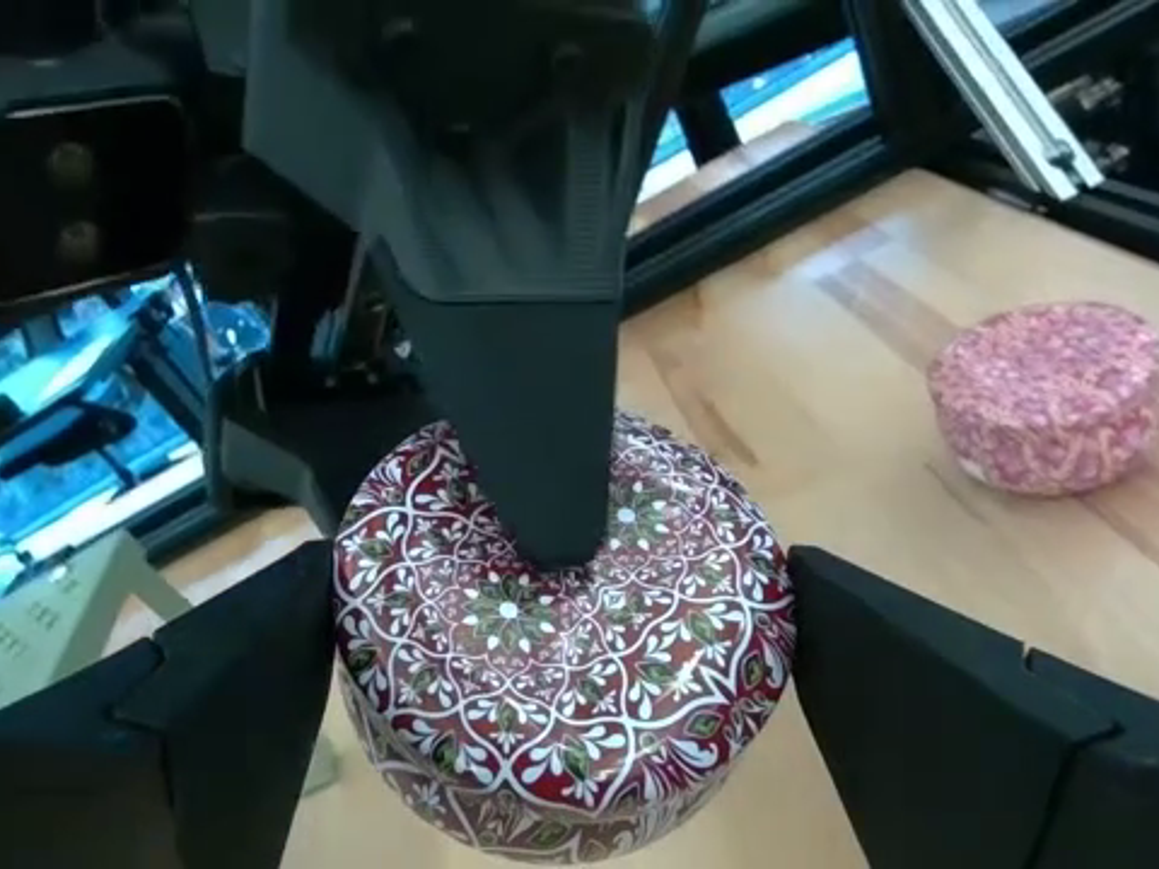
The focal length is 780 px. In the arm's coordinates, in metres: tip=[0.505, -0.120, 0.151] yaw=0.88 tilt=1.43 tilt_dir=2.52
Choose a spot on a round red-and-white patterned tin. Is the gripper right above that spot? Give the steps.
Round red-and-white patterned tin: at (563, 607)
Going straight down, the gripper lands at: (557, 578)
Error right in the picture ~ 0.002 m
Error up in the picture ~ -0.014 m
Picture right, in the arm's axes = (cos(yaw), sin(yaw)) = (cos(0.88), sin(0.88)) = (0.637, 0.771)
Picture up, in the arm's axes = (-sin(yaw), cos(yaw)) = (-0.771, 0.637)
Move = error right * picture right + error up * picture up = 0.002 * (0.637, 0.771) + (-0.014) * (-0.771, 0.637) = (0.012, -0.007) m
New position = tip + move = (0.505, -0.120) + (0.012, -0.007) = (0.517, -0.127) m
Length of the move = sqrt(0.012**2 + (-0.007)**2) = 0.014 m
Lined up (within 0.02 m)? 0.014 < 0.02, so yes
